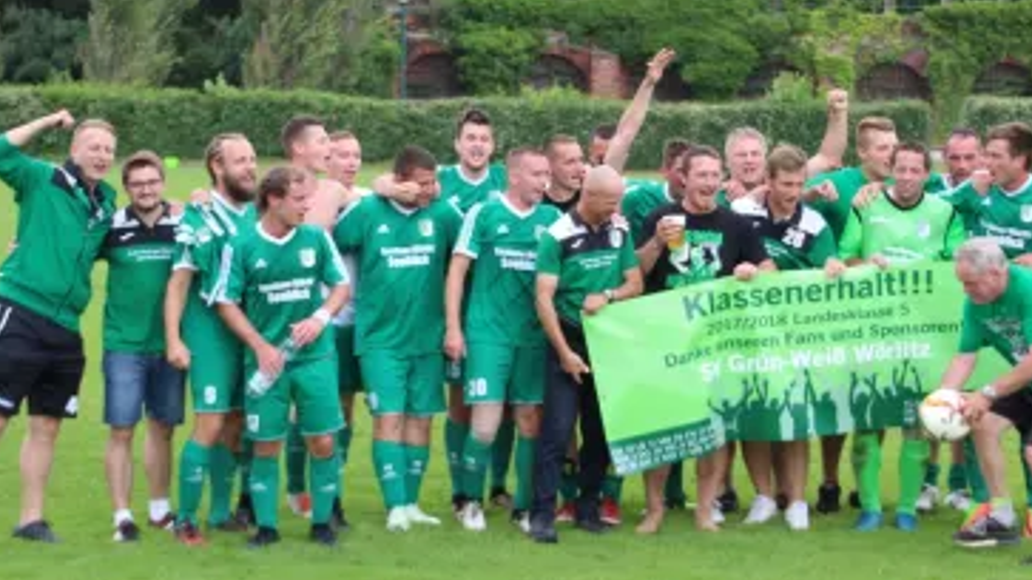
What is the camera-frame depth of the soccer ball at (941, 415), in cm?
943.8
